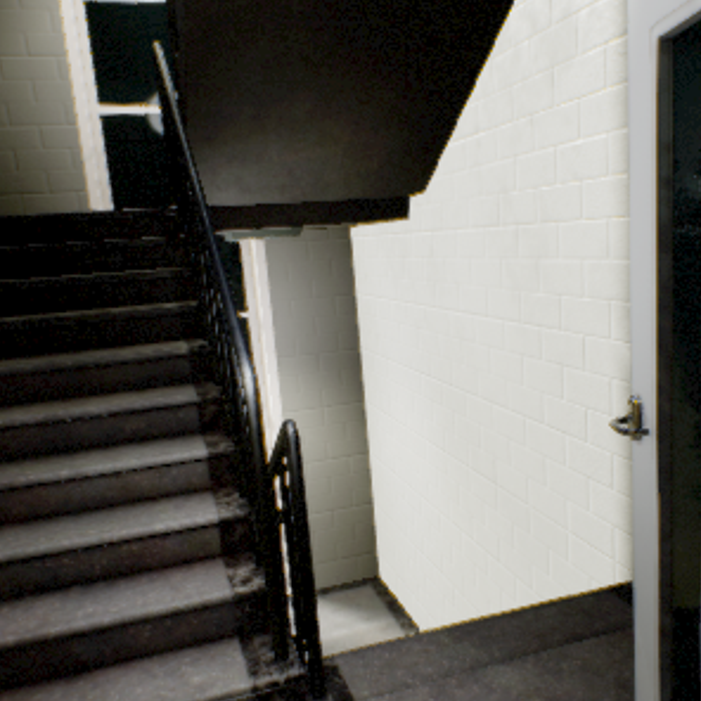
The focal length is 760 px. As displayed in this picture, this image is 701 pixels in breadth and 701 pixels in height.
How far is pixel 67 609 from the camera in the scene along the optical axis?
258 cm

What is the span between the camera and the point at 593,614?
2.82m

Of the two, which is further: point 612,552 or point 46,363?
point 46,363

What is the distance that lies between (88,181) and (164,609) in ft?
15.0

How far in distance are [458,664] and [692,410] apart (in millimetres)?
1405

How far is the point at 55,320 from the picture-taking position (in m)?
3.76

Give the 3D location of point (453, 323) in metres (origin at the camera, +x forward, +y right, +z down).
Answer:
(4.78, 0.67, -0.16)

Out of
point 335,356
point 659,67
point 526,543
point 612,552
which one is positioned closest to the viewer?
point 659,67

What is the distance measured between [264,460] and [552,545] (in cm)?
208

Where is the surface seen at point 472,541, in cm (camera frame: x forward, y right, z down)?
(487, 82, 127)

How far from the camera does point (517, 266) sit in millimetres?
3860

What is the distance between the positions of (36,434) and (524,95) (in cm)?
266

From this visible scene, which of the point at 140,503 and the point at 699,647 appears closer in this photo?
the point at 699,647

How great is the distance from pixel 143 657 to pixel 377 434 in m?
4.36

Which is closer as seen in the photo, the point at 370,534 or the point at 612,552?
the point at 612,552

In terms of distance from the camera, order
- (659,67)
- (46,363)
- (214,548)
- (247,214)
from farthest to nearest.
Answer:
(247,214), (46,363), (214,548), (659,67)

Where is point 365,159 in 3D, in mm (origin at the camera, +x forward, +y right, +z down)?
(4555, 116, -1111)

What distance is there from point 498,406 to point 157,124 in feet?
13.0

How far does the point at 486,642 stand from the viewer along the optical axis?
2.71m

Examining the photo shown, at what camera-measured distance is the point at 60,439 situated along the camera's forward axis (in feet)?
10.8

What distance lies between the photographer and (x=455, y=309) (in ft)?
15.5

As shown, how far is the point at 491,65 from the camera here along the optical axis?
3908mm

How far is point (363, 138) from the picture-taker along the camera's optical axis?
4.36 meters
